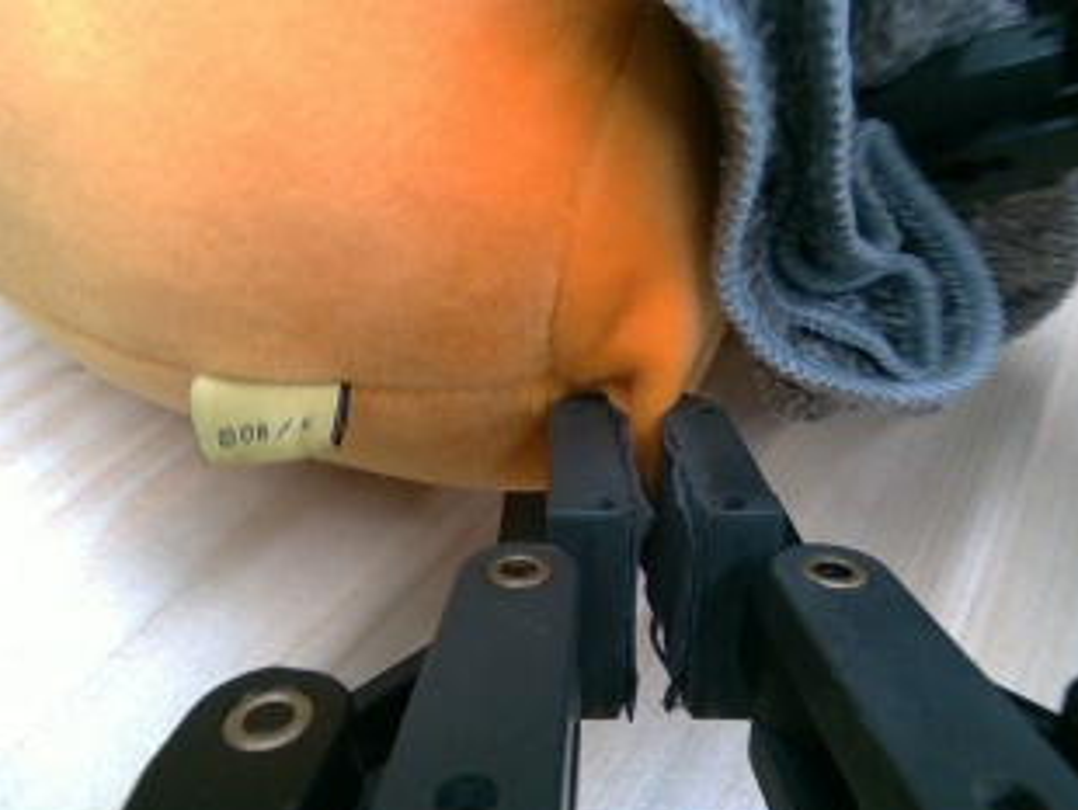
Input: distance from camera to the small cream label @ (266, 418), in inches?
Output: 3.9 inches
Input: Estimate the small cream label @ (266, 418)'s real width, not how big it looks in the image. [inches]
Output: 0.4 inches
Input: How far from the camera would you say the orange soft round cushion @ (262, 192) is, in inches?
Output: 3.4 inches
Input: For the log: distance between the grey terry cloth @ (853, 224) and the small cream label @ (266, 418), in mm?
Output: 87 millimeters
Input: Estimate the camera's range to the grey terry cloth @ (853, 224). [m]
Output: 0.110 meters
